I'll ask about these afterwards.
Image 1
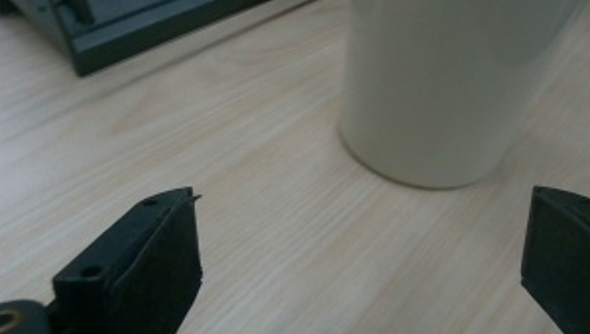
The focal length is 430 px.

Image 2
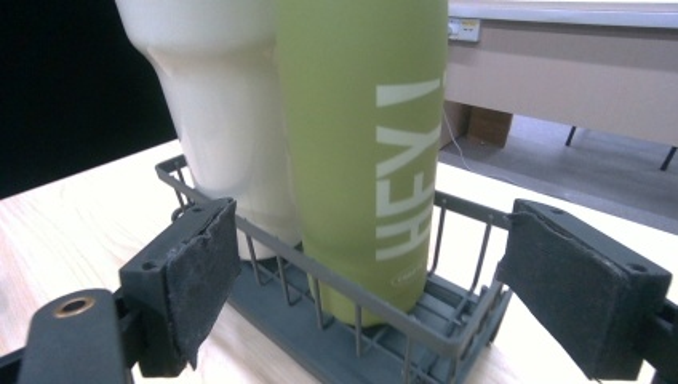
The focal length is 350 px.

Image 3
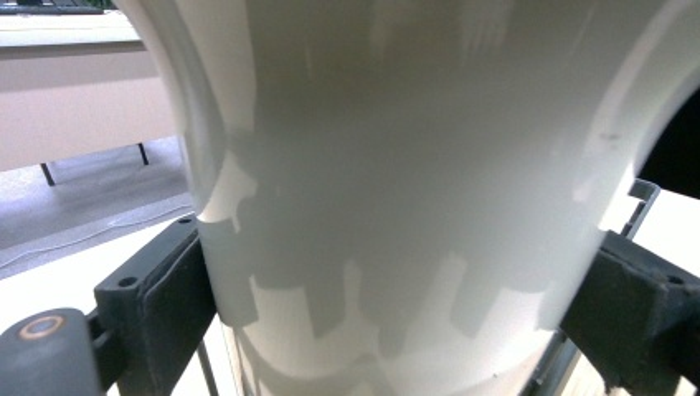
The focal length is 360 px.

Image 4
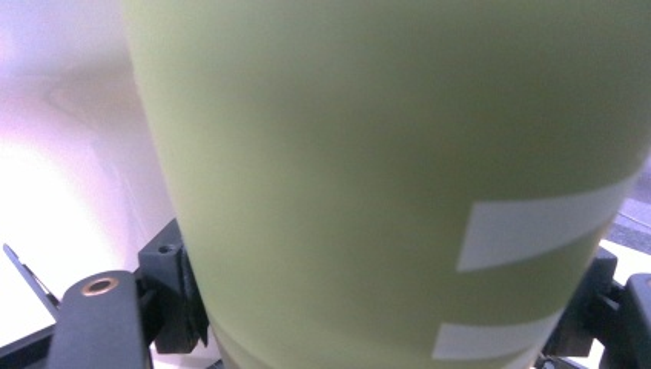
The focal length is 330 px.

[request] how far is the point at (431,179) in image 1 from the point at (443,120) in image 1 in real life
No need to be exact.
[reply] Roughly 3 cm in a straight line.
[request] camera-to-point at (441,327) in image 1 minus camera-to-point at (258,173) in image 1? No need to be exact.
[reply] Just about -5 cm.
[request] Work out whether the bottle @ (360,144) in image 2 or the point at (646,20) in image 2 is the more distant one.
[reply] My answer is the point at (646,20) in image 2.
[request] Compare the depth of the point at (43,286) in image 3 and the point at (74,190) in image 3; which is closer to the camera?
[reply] Going with the point at (43,286) in image 3.
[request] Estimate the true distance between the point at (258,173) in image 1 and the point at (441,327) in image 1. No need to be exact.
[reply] Around 9 cm, point to point.
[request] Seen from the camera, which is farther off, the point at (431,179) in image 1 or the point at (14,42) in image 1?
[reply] I think the point at (14,42) in image 1.
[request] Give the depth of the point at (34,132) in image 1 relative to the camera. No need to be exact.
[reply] 20 cm, roughly.
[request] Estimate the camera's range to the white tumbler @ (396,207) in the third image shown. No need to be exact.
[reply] Somewhere near 5 cm.
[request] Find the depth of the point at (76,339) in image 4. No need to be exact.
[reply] Looks like 5 cm.
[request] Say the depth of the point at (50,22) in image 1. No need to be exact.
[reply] It's roughly 22 cm from the lens.
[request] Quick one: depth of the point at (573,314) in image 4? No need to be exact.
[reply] Close to 7 cm.
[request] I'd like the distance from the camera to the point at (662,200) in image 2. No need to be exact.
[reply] It's roughly 151 cm from the lens.
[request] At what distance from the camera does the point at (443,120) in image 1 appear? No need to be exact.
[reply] The camera is 15 cm from the point at (443,120) in image 1.
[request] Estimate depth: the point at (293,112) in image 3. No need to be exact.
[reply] Maybe 4 cm.
